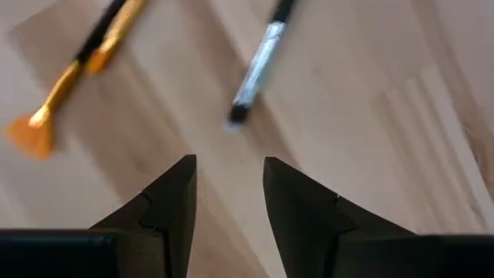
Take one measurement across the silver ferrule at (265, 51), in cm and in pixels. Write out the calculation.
Real size ≈ 4.4 cm
Endpoints: (242, 105), (279, 22)
Size in pixels = sqrt((279 - 242)^2 + (105 - 22)^2) = 91 px
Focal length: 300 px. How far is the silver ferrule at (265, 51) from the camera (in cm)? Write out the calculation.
Depth = focal length * real size / size in pixels = 300 * 4.4 / 91 = 14.5 cm
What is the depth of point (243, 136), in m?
0.151
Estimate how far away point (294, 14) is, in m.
0.143
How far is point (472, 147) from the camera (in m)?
0.166
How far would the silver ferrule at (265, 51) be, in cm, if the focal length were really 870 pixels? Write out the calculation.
Depth = focal length * real size / size in pixels = 870 * 4.4 / 91 = 42.1 cm
